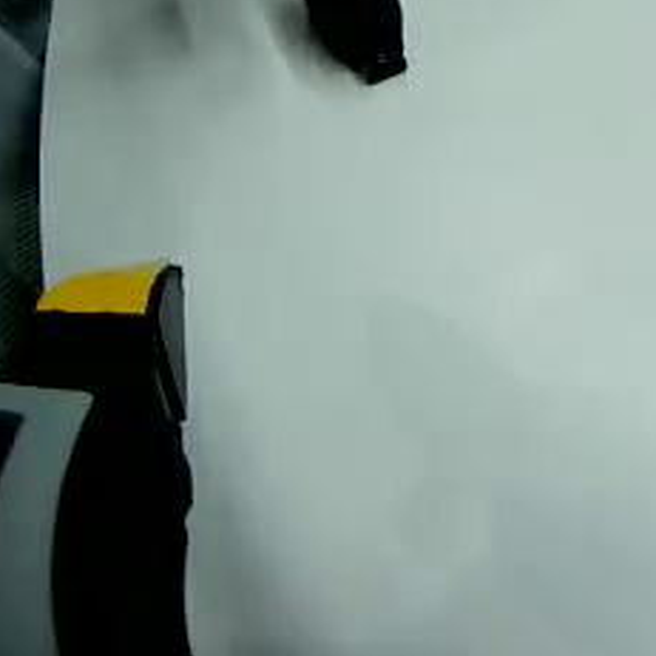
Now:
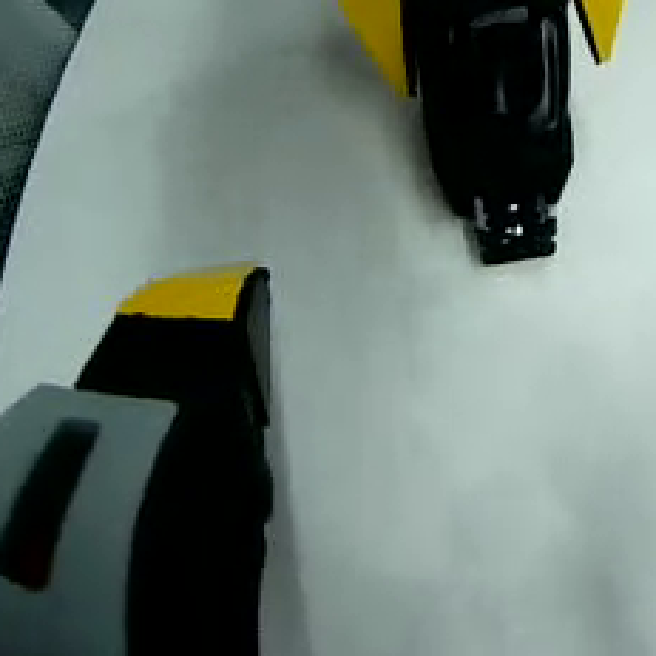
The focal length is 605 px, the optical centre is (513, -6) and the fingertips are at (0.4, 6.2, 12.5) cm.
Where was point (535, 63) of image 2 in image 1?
out of view
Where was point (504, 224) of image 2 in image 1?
[375, 72]
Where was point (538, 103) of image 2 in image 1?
out of view
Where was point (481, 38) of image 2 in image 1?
out of view
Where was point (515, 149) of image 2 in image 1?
[368, 10]
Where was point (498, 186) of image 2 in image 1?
[366, 49]
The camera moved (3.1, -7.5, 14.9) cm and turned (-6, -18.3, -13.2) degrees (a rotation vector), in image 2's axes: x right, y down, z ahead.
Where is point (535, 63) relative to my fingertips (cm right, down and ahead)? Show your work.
In image 1: out of view, so can't triangulate
Depth by eye ≈ 16.5 cm
Right of the camera = (x - centre x) · depth / focal length = (535 - 513) · 16.5 / 605 = 0.6 cm
Down from the camera = (y - centre y) · depth / focal length = (63 - (-6)) · 16.5 / 605 = 1.9 cm
Offset = (right, down, depth) - fingertips = (0.6, 1.9, 16.5) - (0.4, 6.2, 12.5) = (0.2, -4.3, 4.0) cm
Is that point where the fingertips would close? no
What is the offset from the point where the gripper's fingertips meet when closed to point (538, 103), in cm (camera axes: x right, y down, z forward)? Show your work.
In image 1: out of view, so can't triangulate
Depth by eye ≈ 16.7 cm
Right of the camera = (x - centre x) · depth / focal length = (538 - 513) · 16.7 / 605 = 0.7 cm
Down from the camera = (y - centre y) · depth / focal length = (103 - (-6)) · 16.7 / 605 = 3.0 cm
Offset = (right, down, depth) - fingertips = (0.7, 3.0, 16.7) - (0.4, 6.2, 12.5) = (0.3, -3.2, 4.2) cm
Is that point where the fingertips would close? no
